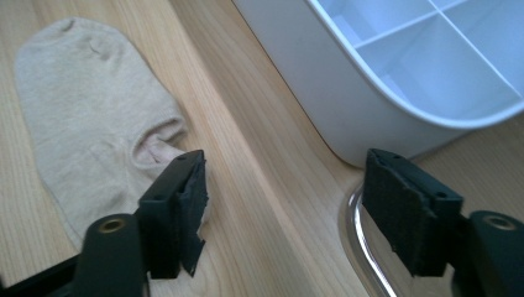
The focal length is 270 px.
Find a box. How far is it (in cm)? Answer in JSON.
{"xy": [397, 74], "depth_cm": 18.5}
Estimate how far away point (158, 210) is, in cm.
6.7
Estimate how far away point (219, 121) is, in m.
0.178
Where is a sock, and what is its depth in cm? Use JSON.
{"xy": [87, 118], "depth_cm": 17.3}
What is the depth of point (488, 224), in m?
0.061
